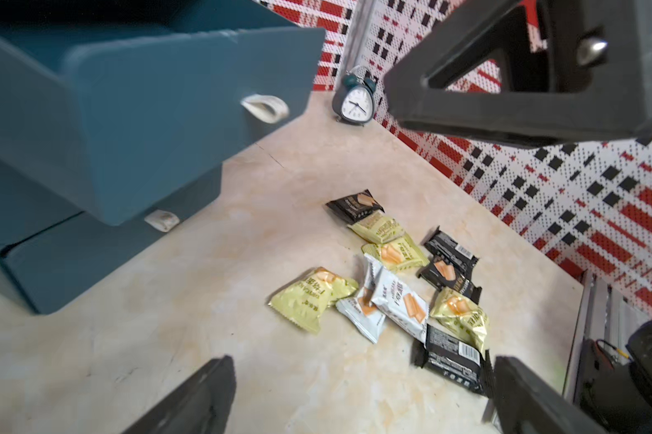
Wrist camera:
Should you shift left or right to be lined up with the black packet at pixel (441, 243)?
right
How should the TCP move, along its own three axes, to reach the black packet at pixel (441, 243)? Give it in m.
0.123 to the right, then 0.144 down, then 0.301 forward
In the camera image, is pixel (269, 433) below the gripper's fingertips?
yes
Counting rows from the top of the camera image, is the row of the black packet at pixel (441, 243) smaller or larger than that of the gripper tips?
smaller
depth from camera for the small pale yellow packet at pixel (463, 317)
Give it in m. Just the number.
0.331
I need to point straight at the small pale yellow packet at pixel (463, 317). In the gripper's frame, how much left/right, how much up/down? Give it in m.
0.121 to the right, then 0.164 down
